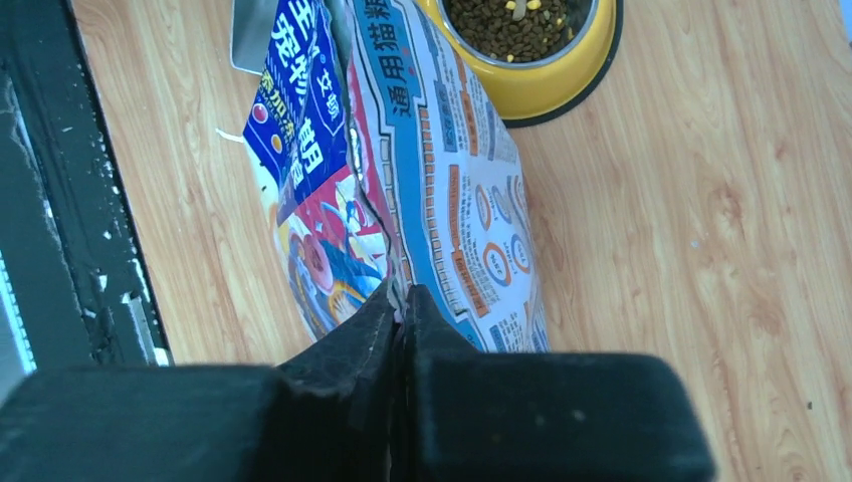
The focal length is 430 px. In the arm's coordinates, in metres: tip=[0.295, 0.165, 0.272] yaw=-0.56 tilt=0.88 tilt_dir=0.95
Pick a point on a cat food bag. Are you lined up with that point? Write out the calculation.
Cat food bag: pixel (383, 151)
Where the gripper would land if lowered vertically: (398, 257)
Error right in the image ≈ -0.007 m
Error up in the image ≈ 0.049 m
Image right, in the arm's axes = (cos(yaw), sin(yaw)) = (cos(-0.56), sin(-0.56)) = (0.847, -0.531)
Image up, in the arm's axes = (-sin(yaw), cos(yaw)) = (0.531, 0.847)
Move = error right * image right + error up * image up = -0.007 * (0.847, -0.531) + 0.049 * (0.531, 0.847) = (0.020, 0.045) m
New position = tip + move = (0.295, 0.165) + (0.020, 0.045) = (0.315, 0.210) m
Length of the move = sqrt(0.020^2 + 0.045^2) = 0.049 m
Lined up (within 0.02 m)? 0.049 >= 0.02, so no
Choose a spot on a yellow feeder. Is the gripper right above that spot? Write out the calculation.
Yellow feeder: pixel (555, 80)
Where the gripper would land if lowered vertically: (398, 257)
Error right in the image ≈ 0.137 m
Error up in the image ≈ 0.154 m
Image right, in the arm's axes = (cos(yaw), sin(yaw)) = (cos(-0.56), sin(-0.56)) = (0.847, -0.531)
Image up, in the arm's axes = (-sin(yaw), cos(yaw)) = (0.531, 0.847)
Move = error right * image right + error up * image up = 0.137 * (0.847, -0.531) + 0.154 * (0.531, 0.847) = (0.198, 0.058) m
New position = tip + move = (0.295, 0.165) + (0.198, 0.058) = (0.493, 0.223) m
Length of the move = sqrt(0.198^2 + 0.058^2) = 0.206 m
Lined up (within 0.02 m)? 0.206 >= 0.02, so no
